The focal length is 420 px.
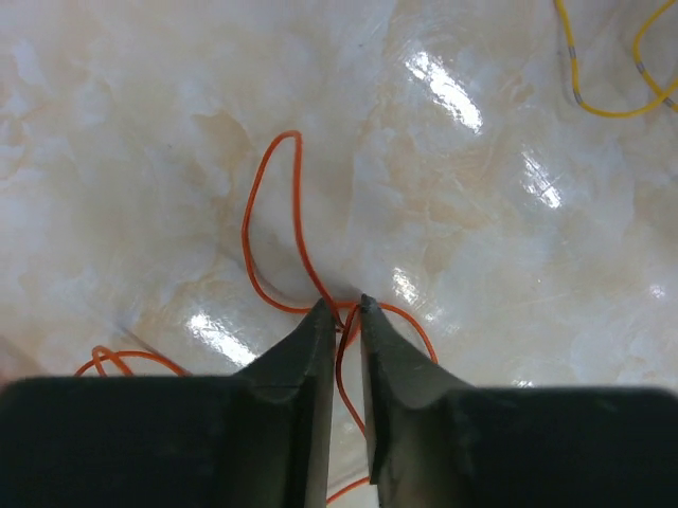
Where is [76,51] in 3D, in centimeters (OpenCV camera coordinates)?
(-8.5, -6.5, 13.0)

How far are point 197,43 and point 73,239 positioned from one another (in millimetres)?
80

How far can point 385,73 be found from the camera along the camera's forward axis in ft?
0.439

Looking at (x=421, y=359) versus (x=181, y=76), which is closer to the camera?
(x=421, y=359)

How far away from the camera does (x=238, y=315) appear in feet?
0.507

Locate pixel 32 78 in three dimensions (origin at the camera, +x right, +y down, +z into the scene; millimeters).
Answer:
(-100, -57, 132)

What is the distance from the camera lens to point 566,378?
165 millimetres

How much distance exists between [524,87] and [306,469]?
0.132 metres

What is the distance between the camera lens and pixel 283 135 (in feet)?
0.454

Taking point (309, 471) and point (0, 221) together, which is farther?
point (0, 221)

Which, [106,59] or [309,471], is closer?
[309,471]

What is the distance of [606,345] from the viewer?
162 millimetres

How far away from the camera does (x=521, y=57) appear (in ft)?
0.438

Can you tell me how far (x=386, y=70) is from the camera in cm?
13.4

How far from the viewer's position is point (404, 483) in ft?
0.199

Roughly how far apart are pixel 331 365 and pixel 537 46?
0.123m

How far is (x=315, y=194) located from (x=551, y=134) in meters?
0.083
